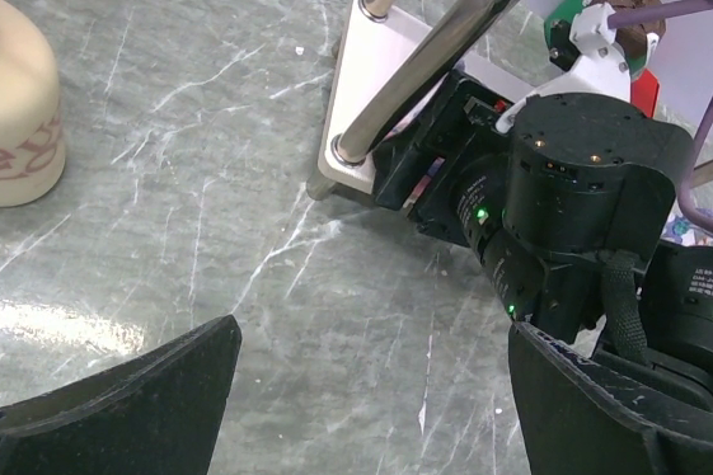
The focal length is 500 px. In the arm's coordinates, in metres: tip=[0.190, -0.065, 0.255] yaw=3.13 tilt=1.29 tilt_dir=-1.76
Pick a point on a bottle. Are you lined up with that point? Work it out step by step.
Bottle: at (24, 123)
Going straight down, the gripper lands at: (197, 399)
Offset right in the picture: about -0.122 m
Offset up in the picture: about 0.120 m
Picture right, in the arm's axes = (cos(yaw), sin(yaw)) = (cos(3.13), sin(3.13)) = (-1.000, 0.012)
Picture up, in the arm's axes = (-sin(yaw), cos(yaw)) = (-0.012, -1.000)
Move = offset right * picture right + offset up * picture up = -0.122 * (-1.000, 0.012) + 0.120 * (-0.012, -1.000) = (0.121, -0.121) m
Goal = tip + move = (0.190, -0.065) + (0.121, -0.121) = (0.311, -0.186) m
Distance to move = sqrt(0.121^2 + (-0.121)^2) = 0.171 m
Lined up (within 0.02 m)? 0.171 >= 0.02, so no
